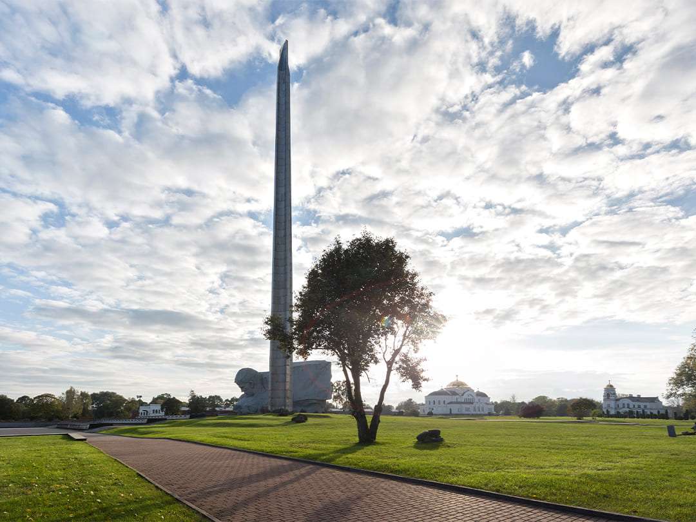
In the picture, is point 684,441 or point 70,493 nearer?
point 70,493

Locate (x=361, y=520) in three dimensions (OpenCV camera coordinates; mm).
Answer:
(314, 6171, 11148)

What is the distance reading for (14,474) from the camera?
1662 centimetres

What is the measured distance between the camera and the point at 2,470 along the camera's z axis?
58.1 ft

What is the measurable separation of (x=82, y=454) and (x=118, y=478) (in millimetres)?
9268

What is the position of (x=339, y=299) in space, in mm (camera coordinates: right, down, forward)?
(-548, 2415, 29516)

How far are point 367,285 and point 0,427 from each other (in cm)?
7311

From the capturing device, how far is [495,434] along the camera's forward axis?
36062mm

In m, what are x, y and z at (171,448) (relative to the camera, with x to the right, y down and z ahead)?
(-10.55, 11.21, 28.06)

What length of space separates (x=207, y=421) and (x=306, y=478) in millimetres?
49887

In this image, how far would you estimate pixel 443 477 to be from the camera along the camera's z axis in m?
16.0

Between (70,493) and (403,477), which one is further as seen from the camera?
(403,477)

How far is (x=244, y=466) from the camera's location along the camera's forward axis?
1983cm

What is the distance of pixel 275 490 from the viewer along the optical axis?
14.6 meters

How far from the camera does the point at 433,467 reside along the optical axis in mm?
17781

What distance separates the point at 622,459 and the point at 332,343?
16.5 m

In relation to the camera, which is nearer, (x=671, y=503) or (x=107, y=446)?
(x=671, y=503)

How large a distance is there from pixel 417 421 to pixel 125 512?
53059 mm

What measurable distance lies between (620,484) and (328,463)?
10858 mm

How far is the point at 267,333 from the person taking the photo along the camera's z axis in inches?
1284

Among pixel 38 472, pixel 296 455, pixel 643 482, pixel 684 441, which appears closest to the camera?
pixel 643 482

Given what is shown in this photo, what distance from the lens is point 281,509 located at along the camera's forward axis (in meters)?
12.3

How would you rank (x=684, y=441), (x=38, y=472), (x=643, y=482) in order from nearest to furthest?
(x=643, y=482) < (x=38, y=472) < (x=684, y=441)
